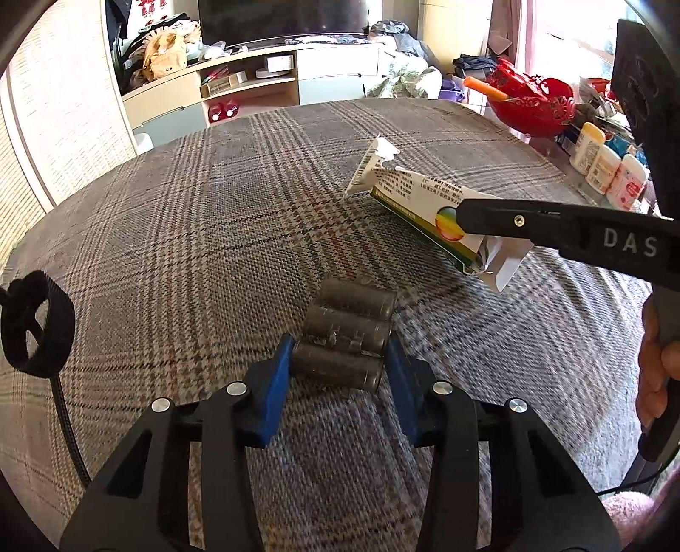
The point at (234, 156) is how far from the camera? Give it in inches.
about 10.2 in

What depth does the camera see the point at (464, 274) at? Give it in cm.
about 16.0 cm

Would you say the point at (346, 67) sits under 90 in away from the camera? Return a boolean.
true

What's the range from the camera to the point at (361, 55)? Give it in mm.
about 1049 mm

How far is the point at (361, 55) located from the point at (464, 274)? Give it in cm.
about 148.2 cm

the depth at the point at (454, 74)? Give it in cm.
about 119.6 cm

